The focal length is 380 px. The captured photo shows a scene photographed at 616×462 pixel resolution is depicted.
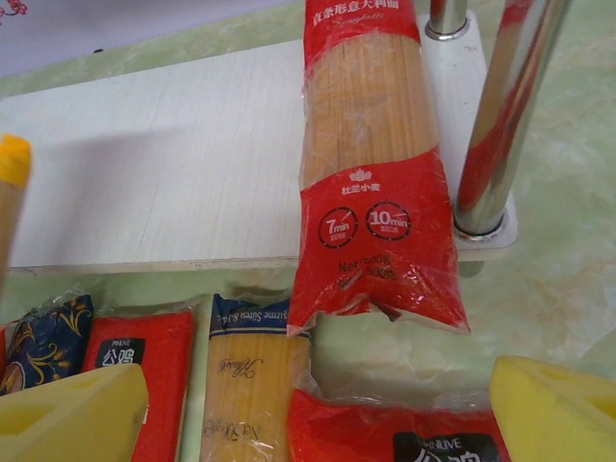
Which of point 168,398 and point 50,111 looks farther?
point 50,111

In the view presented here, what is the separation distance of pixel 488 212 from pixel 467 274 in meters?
0.088

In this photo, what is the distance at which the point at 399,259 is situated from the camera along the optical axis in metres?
0.169

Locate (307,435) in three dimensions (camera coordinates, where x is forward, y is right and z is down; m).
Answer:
(0.195, -0.002, 0.107)

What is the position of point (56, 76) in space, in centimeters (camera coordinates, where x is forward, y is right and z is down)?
(51.5, -35.4, -21.6)

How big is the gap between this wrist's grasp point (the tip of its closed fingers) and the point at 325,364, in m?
0.165

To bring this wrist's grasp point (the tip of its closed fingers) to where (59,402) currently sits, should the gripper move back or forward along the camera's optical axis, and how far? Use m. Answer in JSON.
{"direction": "back", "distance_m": 0.022}

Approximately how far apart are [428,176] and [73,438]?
0.172 meters

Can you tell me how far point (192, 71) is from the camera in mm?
327

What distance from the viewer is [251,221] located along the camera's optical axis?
0.781 ft

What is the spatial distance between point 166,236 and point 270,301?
84mm

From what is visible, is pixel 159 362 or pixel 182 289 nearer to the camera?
pixel 159 362

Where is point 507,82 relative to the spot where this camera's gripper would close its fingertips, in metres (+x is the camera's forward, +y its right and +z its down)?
(0.026, 0.062, -0.084)

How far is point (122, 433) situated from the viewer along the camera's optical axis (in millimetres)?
84

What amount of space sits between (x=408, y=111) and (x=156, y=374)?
232mm

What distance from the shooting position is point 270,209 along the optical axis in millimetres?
239

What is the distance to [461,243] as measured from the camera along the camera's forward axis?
0.196 m

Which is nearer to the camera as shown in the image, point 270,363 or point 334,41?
point 270,363

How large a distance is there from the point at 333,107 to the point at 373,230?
0.088 m

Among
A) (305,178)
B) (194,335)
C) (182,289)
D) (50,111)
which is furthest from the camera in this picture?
(50,111)

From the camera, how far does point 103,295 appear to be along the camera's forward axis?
32.2cm

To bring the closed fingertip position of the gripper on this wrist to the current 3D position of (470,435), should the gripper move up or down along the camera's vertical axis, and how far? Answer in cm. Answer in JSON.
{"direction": "down", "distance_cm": 6.3}

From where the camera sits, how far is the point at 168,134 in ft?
0.977

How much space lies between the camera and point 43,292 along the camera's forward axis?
34.1cm

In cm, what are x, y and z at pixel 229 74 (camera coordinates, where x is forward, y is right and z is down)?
(31.2, -6.8, -13.1)

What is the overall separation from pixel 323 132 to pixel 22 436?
0.613 feet

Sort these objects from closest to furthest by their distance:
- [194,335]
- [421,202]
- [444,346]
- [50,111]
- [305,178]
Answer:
1. [421,202]
2. [305,178]
3. [444,346]
4. [194,335]
5. [50,111]
